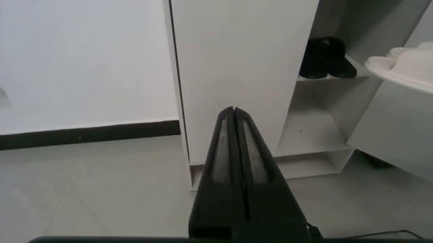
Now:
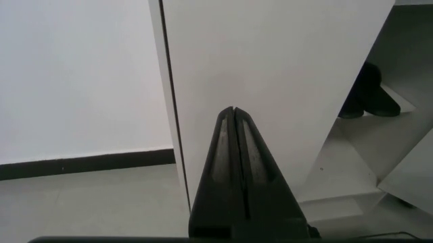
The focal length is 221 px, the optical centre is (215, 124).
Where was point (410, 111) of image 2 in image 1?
[365, 76]
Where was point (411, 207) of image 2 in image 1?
[378, 166]
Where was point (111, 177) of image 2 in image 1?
[123, 145]
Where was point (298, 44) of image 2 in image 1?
[262, 9]
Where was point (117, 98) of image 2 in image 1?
[130, 73]
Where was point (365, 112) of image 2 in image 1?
[328, 74]
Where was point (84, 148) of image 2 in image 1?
[100, 118]
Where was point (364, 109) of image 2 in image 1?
[327, 72]
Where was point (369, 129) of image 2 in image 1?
[339, 97]
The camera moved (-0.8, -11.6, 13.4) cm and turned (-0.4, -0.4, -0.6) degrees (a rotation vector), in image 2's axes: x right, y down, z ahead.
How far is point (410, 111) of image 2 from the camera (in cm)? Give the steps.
In image 1: (365, 76)
Lens distortion: small
With the camera's turn undone = (365, 76) rotated by (0.4, 0.4, 0.6) degrees = (368, 76)
Disparity in x = 368 − 410 = -42 px
Pixels from centre = 368 − 215 = 153 px
Depth = (focal length × move right − pixels from centre × move ahead) ÷ disparity = (221 × (-0.8) − 153 × 13.4) ÷ (-42) = (-176.8 − 2050.2) ÷ (-42) = -2227 ÷ (-42) = 53.0 cm
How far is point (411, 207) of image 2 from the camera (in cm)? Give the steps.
In image 1: (378, 166)
Lens distortion: small
With the camera's turn undone = (378, 166) rotated by (0.4, 0.4, 0.6) degrees = (380, 166)
Disparity in y = 166 − 207 = -41 px
Pixels from centre = 166 − 124 = 42 px
Depth = (focal length × move down − pixels from centre × move ahead) ÷ disparity = (221 × (-11.6) − 42 × 13.4) ÷ (-41) = (-2563.6 − 562.8) ÷ (-41) = -3126.4 ÷ (-41) = 76.3 cm
